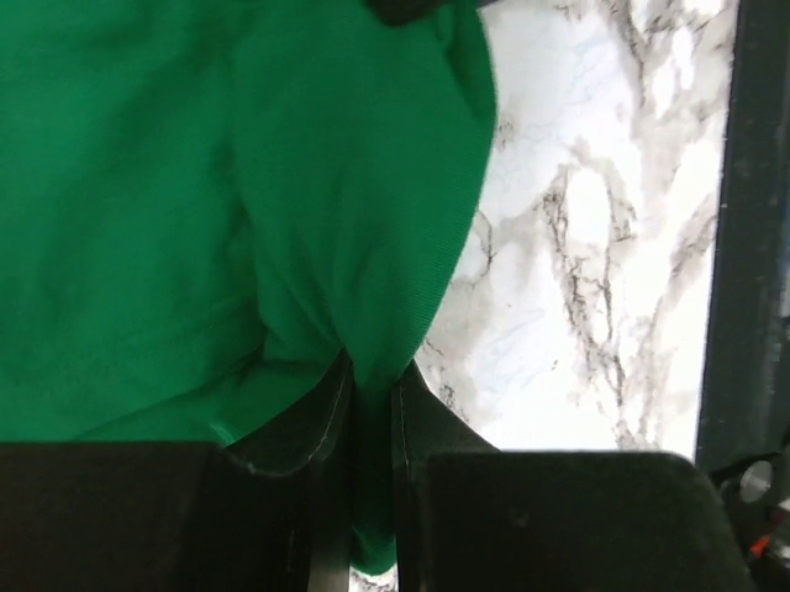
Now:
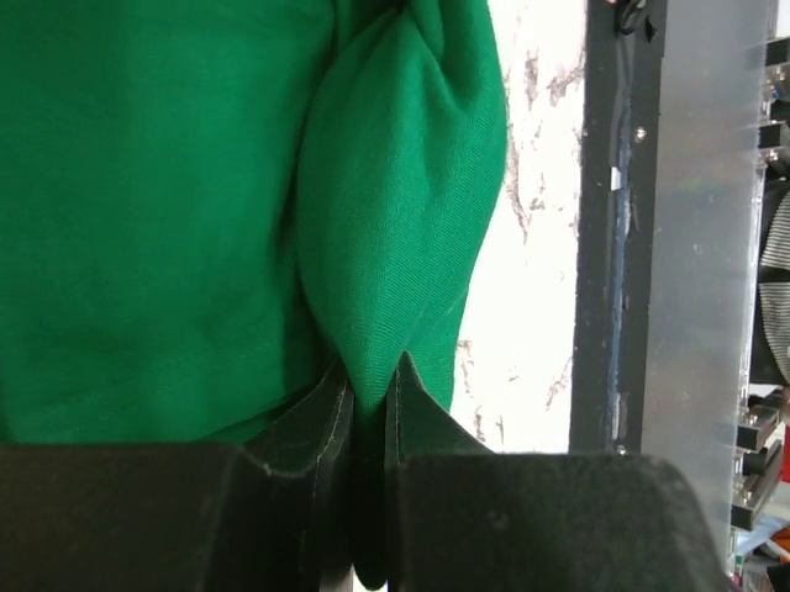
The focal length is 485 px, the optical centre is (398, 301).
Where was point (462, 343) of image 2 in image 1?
[549, 197]
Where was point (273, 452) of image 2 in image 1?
on the gripper
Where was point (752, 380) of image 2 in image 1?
out of view
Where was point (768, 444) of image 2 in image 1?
out of view
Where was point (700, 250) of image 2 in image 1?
out of view
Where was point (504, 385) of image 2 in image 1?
[610, 245]
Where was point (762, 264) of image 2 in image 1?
out of view
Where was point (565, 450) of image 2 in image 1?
[703, 324]
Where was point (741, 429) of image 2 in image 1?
out of view
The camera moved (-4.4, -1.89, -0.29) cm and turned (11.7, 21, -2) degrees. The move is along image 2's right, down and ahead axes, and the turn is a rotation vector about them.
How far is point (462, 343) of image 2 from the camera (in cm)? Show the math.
Same point in image 1: (549, 197)
Lens distortion: small
Corrected for the turn = (549, 197) rotated by (-11.7, -21, 2) degrees = (366, 303)
Disparity in x = 366 - 462 = -96 px
Pixels from centre = 366 - 398 = -32 px
Depth = (focal length · move right - pixels from centre · move ahead) / disparity = (485 · (-4.4) - (-32) · (-0.29)) / (-96) = (-2134 - 9.28) / (-96) = -2143.28 / (-96) = 22.3 cm
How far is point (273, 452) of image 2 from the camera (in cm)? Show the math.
Same point in image 1: it moves with the camera, so can't triangulate
Depth by eye ≈ 7.4 cm
